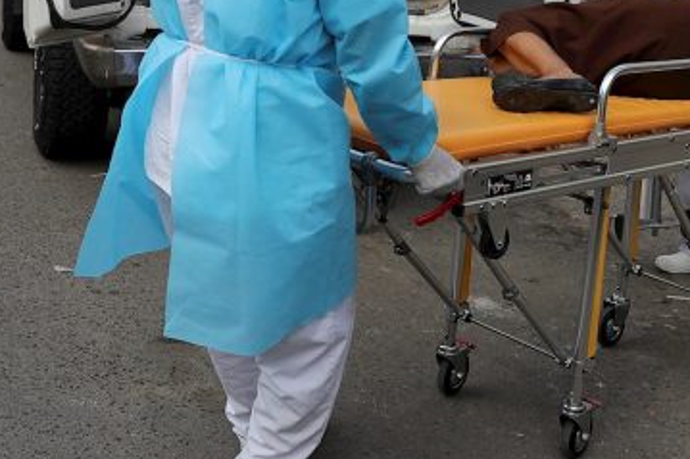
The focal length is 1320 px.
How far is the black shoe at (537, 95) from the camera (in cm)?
350.0
